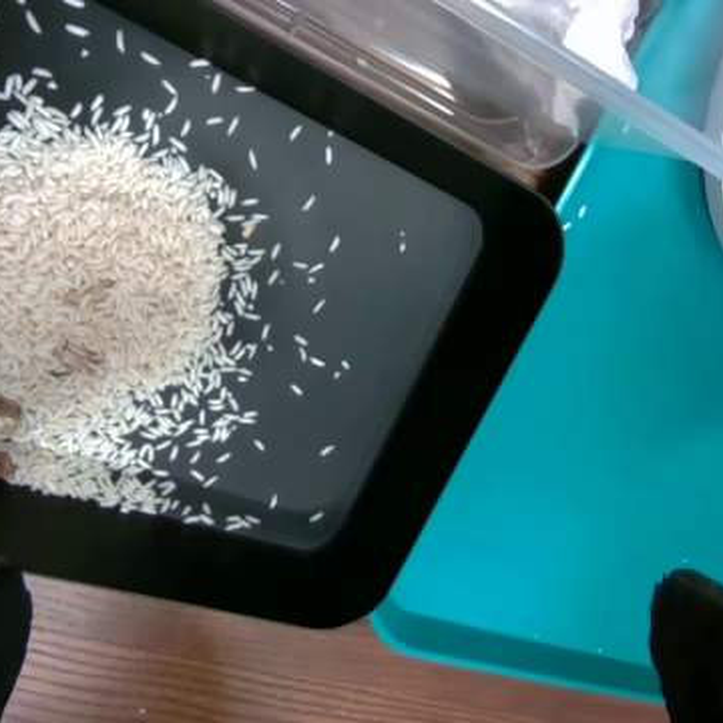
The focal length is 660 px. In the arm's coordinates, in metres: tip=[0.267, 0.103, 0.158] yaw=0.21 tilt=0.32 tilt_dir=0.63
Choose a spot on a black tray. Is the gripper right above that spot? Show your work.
Black tray: at (304, 573)
Spot straight below the gripper: (213, 314)
Offset right in the picture ≈ 0.032 m
Offset up in the picture ≈ -0.117 m
Picture right, in the arm's axes = (cos(yaw), sin(yaw)) = (cos(0.21), sin(0.21)) = (0.978, 0.208)
Picture up, in the arm's axes = (-sin(yaw), cos(yaw)) = (-0.208, 0.978)
Move = offset right · picture right + offset up · picture up = 0.032 · (0.978, 0.208) + (-0.117) · (-0.208, 0.978) = (0.056, -0.108) m
New position = tip + move = (0.267, 0.103) + (0.056, -0.108) = (0.323, -0.005) m
Length of the move = √(0.056² + (-0.108)²) = 0.122 m
Lined up (within 0.02 m)? 0.122 ≥ 0.02, so no
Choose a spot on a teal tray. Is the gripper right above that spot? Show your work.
Teal tray: at (705, 424)
Spot straight below the gripper: (213, 314)
Offset right in the picture ≈ 0.252 m
Offset up in the picture ≈ -0.075 m
Picture right, in the arm's axes = (cos(yaw), sin(yaw)) = (cos(0.21), sin(0.21)) = (0.978, 0.208)
Picture up, in the arm's axes = (-sin(yaw), cos(yaw)) = (-0.208, 0.978)
Move = offset right · picture right + offset up · picture up = 0.252 · (0.978, 0.208) + (-0.075) · (-0.208, 0.978) = (0.262, -0.021) m
New position = tip + move = (0.267, 0.103) + (0.262, -0.021) = (0.529, 0.082) m
Length of the move = √(0.262² + (-0.021)²) = 0.263 m
Lined up (within 0.02 m)? 0.263 ≥ 0.02, so no
